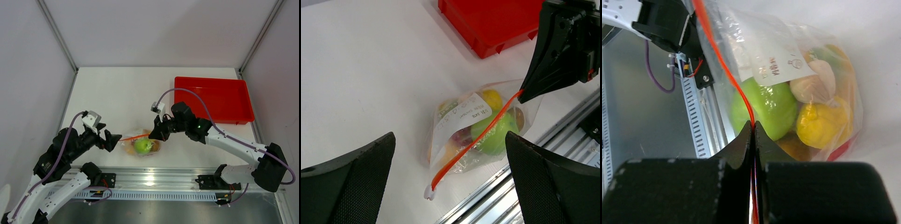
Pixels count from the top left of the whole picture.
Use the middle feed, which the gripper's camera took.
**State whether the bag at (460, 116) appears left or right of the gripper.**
right

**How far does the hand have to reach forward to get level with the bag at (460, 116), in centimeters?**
10.4

